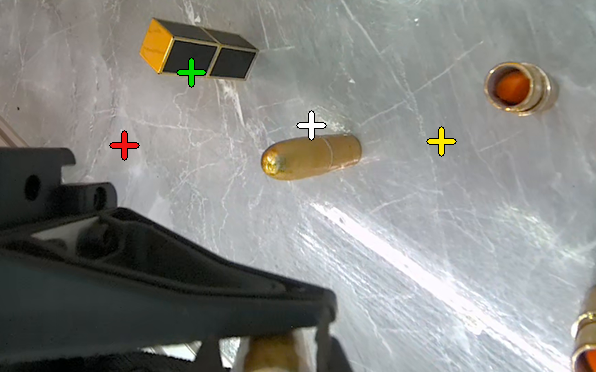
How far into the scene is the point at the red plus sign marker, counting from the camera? 39.5cm
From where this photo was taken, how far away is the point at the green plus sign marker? 26.6cm
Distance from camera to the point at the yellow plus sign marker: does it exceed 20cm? yes
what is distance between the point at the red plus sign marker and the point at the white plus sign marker 19.3cm
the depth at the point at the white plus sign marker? 28.5cm
